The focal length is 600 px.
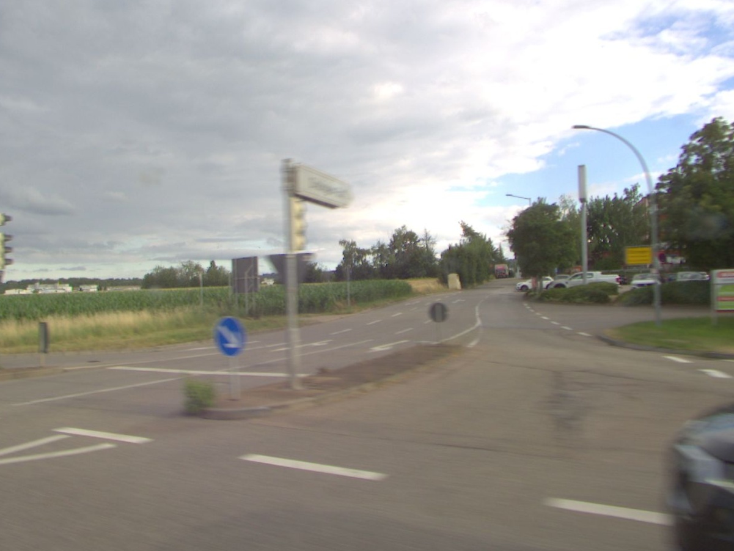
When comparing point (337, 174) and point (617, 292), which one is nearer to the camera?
point (337, 174)

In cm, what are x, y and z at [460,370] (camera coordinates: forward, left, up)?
(1385, -208, -208)

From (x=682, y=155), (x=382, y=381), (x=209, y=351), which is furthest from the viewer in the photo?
(x=682, y=155)

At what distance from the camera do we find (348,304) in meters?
44.8

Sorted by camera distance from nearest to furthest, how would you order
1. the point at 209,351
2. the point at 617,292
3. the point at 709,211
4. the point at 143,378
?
the point at 143,378, the point at 209,351, the point at 709,211, the point at 617,292

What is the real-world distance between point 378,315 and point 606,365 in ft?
86.2

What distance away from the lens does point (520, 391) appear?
1093 centimetres

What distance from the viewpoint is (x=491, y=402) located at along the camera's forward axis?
980cm

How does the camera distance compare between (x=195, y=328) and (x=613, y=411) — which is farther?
(x=195, y=328)

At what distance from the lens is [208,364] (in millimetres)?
15821

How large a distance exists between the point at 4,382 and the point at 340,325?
23144mm

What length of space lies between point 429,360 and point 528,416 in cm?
607

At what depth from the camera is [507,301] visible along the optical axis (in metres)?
51.3

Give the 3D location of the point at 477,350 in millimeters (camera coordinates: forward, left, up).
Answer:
(18629, -3293, -2174)

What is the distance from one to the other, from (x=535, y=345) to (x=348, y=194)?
408 inches

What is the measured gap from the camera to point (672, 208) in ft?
130

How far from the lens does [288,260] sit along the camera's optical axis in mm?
10066

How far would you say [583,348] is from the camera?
19.0m

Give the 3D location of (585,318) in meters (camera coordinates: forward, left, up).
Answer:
(33.99, -11.65, -2.27)

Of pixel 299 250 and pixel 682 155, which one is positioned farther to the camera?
pixel 682 155

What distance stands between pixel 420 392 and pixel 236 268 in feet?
81.6

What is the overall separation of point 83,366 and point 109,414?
797 cm

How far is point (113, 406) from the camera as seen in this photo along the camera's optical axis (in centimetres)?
923
